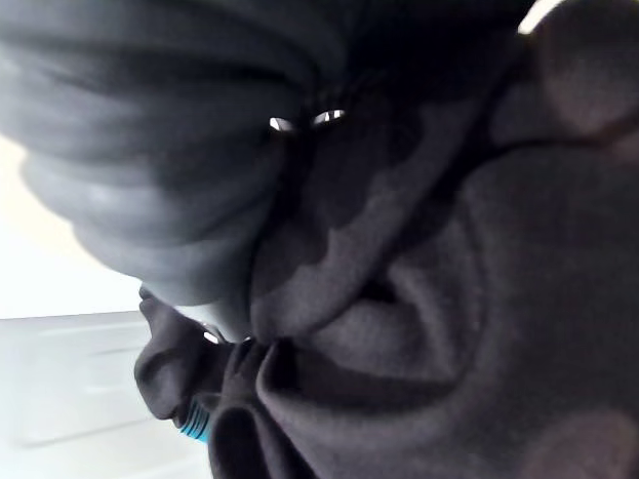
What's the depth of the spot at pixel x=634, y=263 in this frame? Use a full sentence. The range from the camera to the spot at pixel x=634, y=263 is 7.1 centimetres.
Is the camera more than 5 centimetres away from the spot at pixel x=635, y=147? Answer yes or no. yes
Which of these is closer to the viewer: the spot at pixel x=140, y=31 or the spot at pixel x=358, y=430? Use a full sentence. Comparing the spot at pixel x=140, y=31 with the spot at pixel x=358, y=430, the nearer to the camera is the spot at pixel x=140, y=31.
